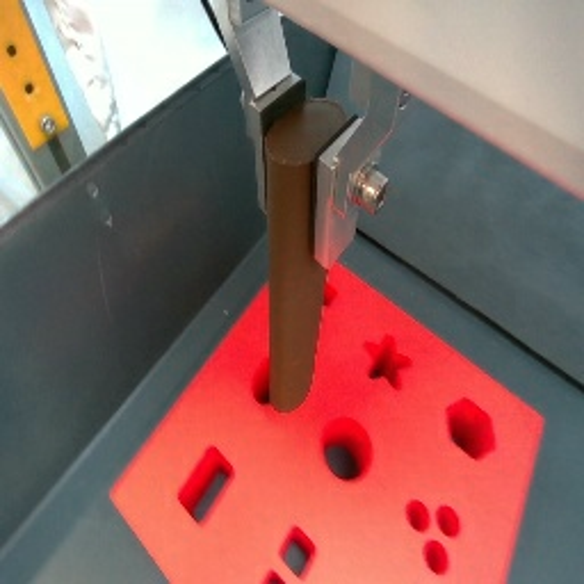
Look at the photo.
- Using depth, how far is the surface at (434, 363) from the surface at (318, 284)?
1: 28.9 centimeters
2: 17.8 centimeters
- 2
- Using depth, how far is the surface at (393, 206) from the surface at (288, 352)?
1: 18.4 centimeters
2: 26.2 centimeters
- 2
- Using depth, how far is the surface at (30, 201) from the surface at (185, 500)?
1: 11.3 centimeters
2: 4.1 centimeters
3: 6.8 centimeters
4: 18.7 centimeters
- 4
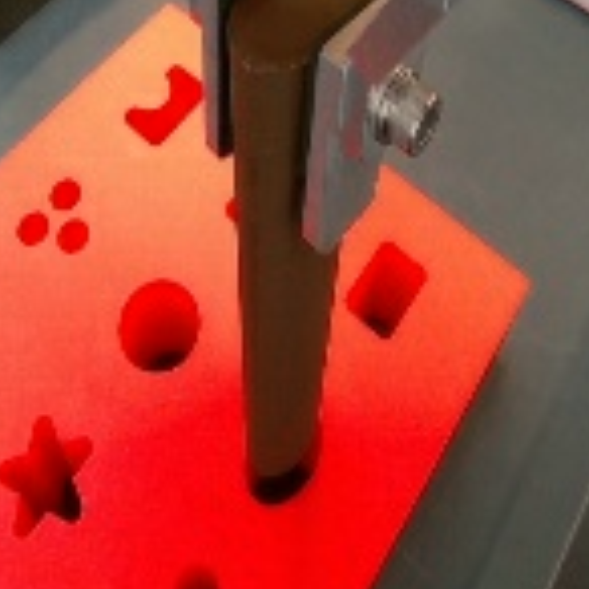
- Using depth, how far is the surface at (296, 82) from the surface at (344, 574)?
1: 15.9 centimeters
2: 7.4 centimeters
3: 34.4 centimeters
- 1
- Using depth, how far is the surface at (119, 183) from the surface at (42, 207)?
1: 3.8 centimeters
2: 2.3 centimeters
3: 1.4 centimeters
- 1
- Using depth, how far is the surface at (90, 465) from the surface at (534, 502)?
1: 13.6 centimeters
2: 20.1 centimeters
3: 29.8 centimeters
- 2
